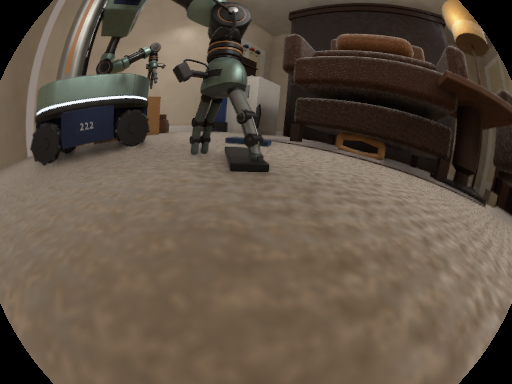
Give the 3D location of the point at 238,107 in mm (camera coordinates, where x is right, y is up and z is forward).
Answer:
(-23, 112, 203)

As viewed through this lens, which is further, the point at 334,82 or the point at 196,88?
the point at 196,88

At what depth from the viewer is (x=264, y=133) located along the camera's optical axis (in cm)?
202.2

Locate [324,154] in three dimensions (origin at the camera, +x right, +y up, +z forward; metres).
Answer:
(0.238, 0.130, 0.541)

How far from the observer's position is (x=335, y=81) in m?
0.710

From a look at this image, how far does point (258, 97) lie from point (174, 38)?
5.824 ft

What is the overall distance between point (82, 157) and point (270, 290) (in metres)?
0.554

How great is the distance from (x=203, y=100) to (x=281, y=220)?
240mm

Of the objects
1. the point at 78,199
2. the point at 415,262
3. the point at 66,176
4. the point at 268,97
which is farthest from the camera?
the point at 268,97

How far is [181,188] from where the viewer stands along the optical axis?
139 mm

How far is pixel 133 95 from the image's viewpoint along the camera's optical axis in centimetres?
37.3

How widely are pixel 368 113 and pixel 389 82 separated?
217mm

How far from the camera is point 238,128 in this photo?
2.029 meters

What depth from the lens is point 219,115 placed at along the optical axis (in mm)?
2048

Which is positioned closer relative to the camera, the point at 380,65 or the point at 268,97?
the point at 380,65

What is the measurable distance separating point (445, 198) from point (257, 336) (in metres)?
0.481

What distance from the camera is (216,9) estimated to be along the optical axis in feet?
0.478

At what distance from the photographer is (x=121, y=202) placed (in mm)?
101

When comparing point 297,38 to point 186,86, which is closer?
point 297,38

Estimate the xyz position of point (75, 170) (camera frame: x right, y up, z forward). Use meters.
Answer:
(-0.314, 0.037, 0.169)

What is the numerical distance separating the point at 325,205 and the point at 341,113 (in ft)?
2.867

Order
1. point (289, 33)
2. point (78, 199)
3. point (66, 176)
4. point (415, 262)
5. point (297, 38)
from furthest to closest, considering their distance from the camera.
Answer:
point (289, 33), point (297, 38), point (66, 176), point (78, 199), point (415, 262)

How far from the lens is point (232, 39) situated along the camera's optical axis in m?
0.182
